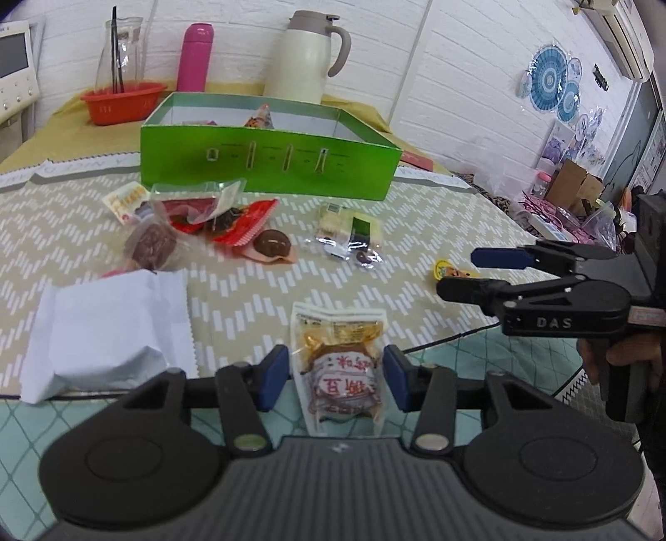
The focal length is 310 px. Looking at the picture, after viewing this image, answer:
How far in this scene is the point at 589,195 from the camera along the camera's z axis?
44.93 inches

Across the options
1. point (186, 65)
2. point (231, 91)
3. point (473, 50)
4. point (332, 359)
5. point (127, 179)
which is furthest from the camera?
point (473, 50)

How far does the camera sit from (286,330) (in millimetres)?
182

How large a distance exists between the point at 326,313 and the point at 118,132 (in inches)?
18.27

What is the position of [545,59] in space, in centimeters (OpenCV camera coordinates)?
(79.0, -84.8, 78.8)

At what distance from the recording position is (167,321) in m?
0.130

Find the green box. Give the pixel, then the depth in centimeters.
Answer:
(267,156), 27.8 centimeters

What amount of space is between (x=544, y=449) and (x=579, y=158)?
1904 mm

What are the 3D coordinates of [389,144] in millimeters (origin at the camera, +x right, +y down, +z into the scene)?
(56, -157, 343)

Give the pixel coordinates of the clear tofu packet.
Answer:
(339,366)

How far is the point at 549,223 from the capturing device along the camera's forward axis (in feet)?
2.563

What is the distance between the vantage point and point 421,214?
369 mm

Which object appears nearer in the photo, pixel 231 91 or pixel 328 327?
pixel 328 327

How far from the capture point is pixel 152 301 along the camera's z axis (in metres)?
0.132

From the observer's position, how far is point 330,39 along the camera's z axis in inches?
19.96

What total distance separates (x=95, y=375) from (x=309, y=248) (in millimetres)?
184

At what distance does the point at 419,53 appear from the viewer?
2.203 feet

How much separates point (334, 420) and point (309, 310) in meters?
0.078

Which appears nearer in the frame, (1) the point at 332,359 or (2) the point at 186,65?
(1) the point at 332,359
